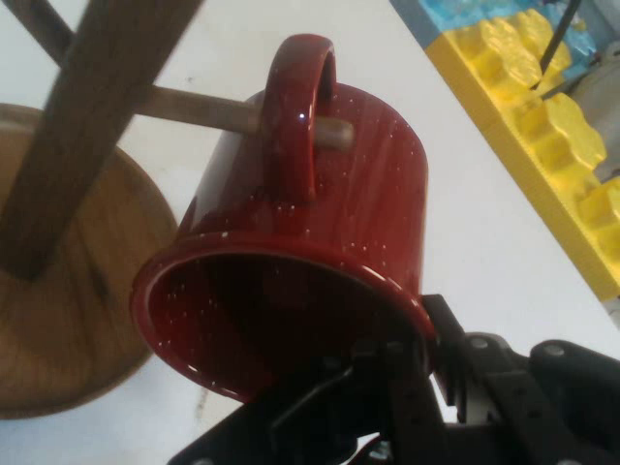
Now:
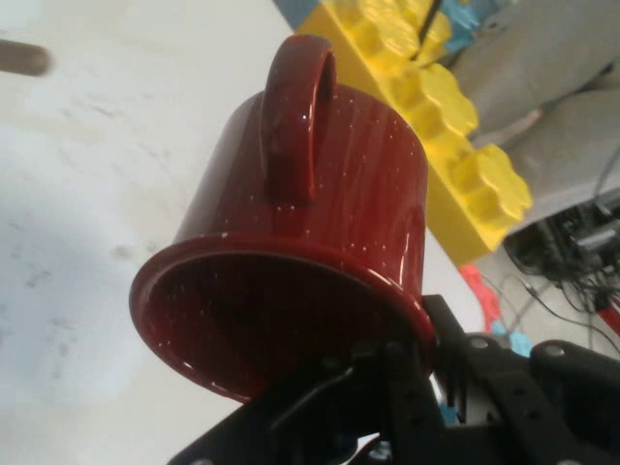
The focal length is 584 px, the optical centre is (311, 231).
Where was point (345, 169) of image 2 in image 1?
moved
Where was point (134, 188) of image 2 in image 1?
hidden
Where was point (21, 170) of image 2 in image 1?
hidden
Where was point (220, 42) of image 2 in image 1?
[371, 79]
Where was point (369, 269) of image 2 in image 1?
moved
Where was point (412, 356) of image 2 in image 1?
on the gripper
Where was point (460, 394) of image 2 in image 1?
on the gripper
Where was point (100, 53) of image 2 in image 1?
hidden
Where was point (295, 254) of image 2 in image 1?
moved
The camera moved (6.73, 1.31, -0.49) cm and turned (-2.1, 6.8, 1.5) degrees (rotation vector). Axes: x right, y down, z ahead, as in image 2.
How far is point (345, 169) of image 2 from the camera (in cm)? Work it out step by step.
Same point in image 1: it moved, so can't triangulate
Estimated depth ≈ 16.1 cm
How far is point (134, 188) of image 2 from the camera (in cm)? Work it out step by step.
Same point in image 1: hidden, so can't triangulate
Estimated depth ≈ 38.7 cm
